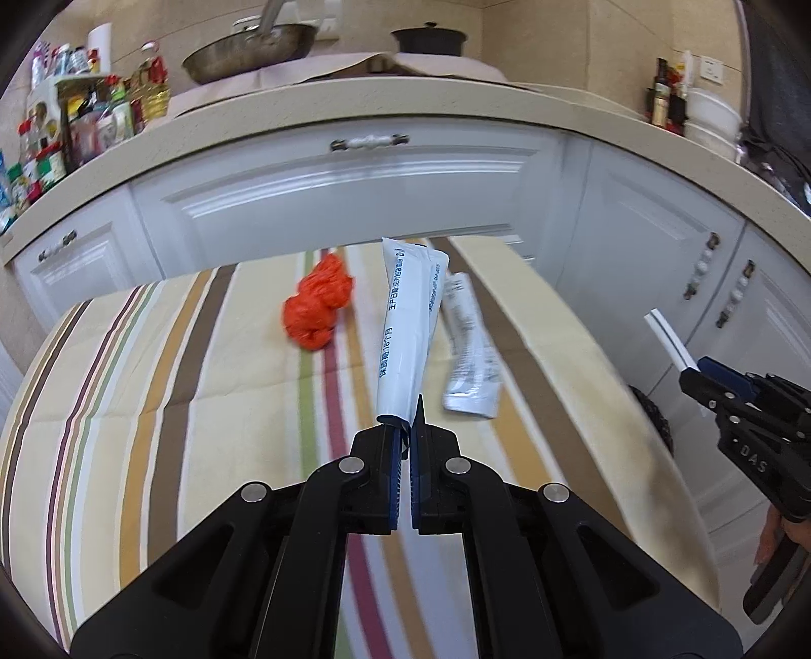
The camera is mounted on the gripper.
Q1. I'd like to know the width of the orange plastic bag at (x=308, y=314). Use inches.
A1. 1.6

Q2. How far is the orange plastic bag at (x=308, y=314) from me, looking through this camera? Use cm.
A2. 24.1

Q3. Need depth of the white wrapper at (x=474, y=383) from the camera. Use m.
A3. 0.205

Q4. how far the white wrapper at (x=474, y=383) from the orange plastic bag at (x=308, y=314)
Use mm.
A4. 138

